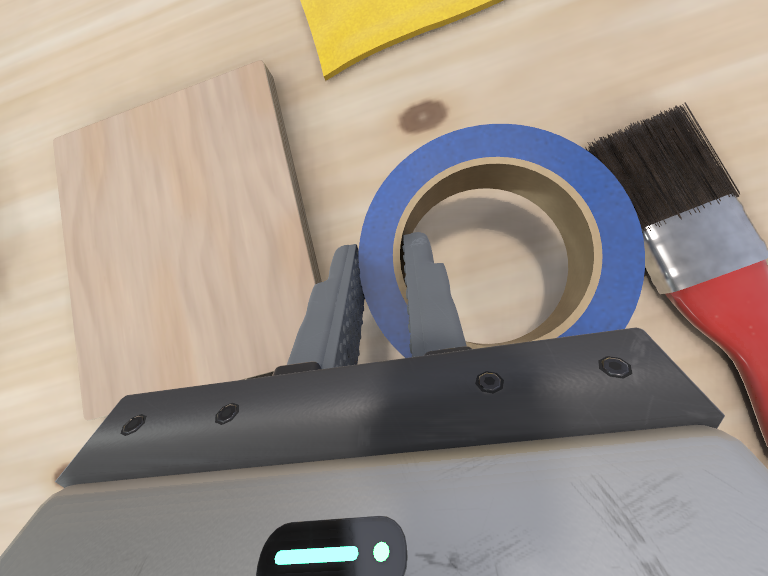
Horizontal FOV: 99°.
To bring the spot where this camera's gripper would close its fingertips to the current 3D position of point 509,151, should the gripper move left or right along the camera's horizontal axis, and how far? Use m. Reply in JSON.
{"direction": "right", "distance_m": 0.053}

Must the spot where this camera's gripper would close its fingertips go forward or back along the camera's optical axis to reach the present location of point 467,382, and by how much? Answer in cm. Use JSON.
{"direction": "back", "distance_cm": 9.3}

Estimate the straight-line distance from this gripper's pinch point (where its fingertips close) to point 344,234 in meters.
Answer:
0.075

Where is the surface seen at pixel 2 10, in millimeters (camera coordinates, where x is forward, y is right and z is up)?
(291, -337, 245)

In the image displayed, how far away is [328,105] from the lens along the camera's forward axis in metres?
0.232

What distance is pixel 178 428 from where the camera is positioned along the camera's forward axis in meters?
0.064

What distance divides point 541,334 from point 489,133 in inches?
3.42

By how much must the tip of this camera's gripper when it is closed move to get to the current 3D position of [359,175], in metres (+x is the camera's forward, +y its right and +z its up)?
(0.070, -0.017, 0.062)

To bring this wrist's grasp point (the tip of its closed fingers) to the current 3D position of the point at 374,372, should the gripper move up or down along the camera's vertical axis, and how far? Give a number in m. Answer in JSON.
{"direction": "down", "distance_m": 0.031}

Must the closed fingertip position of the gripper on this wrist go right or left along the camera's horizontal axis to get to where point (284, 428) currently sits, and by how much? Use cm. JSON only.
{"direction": "left", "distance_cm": 1.8}

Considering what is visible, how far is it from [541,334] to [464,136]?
3.51 inches

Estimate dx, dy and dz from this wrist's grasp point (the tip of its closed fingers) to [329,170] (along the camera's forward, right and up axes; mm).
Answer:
(73, -37, 67)

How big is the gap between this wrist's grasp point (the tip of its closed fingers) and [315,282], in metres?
0.067

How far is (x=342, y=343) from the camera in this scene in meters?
0.099

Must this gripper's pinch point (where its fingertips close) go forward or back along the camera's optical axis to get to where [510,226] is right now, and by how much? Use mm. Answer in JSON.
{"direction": "forward", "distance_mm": 51}

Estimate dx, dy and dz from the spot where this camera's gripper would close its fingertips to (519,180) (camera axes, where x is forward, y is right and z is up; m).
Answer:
(-0.005, 0.061, 0.034)

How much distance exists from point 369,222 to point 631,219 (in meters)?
0.104

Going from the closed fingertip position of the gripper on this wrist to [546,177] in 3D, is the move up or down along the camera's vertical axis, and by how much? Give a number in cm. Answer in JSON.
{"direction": "up", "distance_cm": 3.1}

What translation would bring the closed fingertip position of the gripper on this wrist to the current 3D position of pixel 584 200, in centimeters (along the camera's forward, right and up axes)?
(-2.1, 8.0, 2.1)

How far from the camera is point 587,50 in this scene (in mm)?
209
